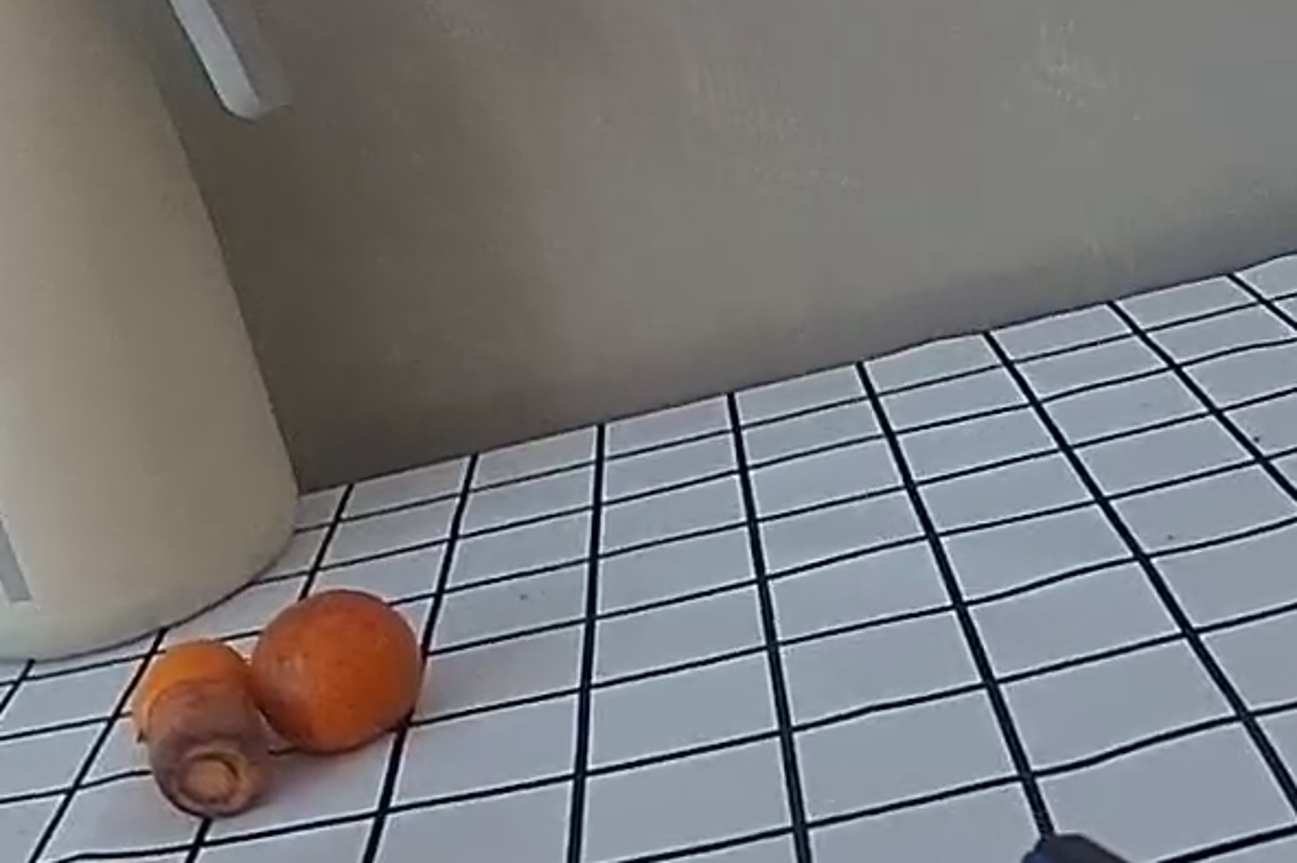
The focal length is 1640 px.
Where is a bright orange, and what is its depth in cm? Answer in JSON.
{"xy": [336, 669], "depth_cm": 39.9}
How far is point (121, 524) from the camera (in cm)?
50.3
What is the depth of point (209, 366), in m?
0.52
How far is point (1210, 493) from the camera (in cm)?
40.1
